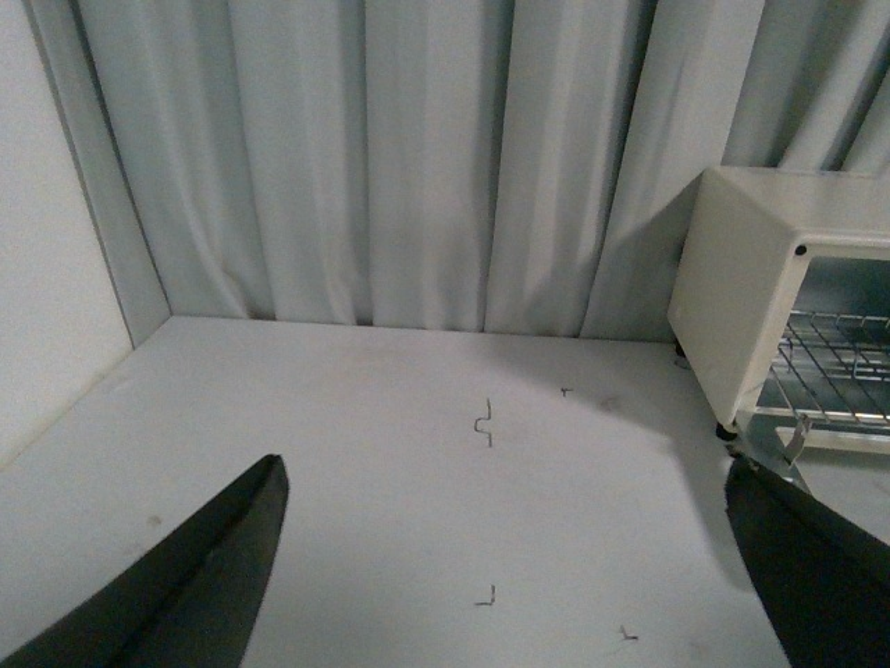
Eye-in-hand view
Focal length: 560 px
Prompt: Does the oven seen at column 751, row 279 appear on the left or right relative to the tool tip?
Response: right

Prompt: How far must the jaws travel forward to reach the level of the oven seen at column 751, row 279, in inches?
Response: 12.8 in

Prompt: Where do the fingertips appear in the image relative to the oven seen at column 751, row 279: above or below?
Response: below

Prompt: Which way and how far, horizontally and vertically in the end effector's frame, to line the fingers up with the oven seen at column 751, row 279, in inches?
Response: right: 9.2 in, then down: 4.1 in

